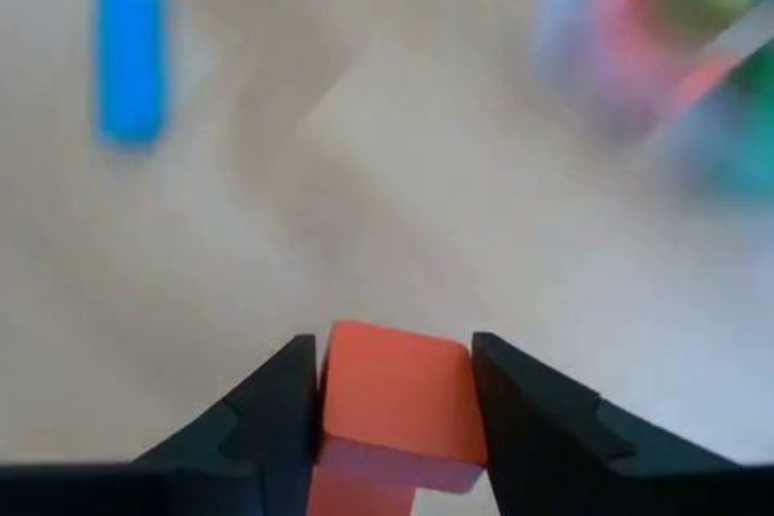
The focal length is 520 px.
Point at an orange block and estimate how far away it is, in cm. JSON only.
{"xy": [403, 433], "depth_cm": 9.2}
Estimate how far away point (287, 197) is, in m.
0.24
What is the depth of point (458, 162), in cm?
24.2
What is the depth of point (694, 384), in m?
0.23
